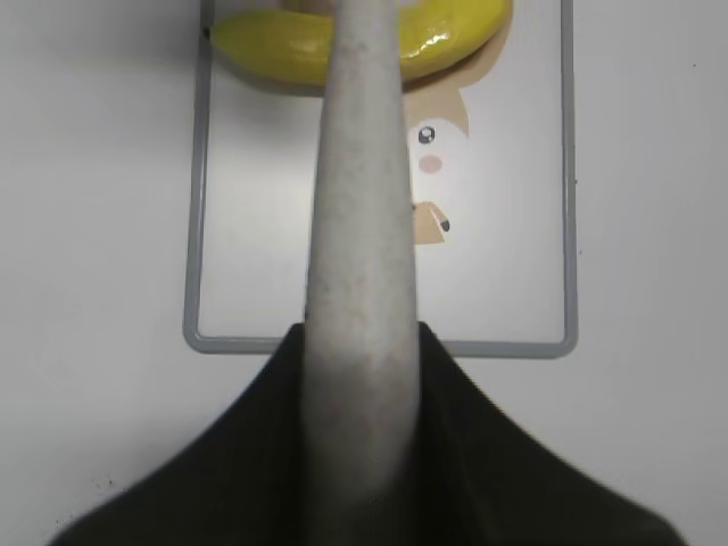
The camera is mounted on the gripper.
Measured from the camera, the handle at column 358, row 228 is 9.3 cm away.
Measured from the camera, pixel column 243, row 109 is 31.8 cm away.
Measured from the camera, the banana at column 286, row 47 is 29.2 cm away.
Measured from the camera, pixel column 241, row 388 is 30.8 cm away.
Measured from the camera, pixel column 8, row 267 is 30.4 cm away.
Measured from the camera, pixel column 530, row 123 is 33.0 cm away.
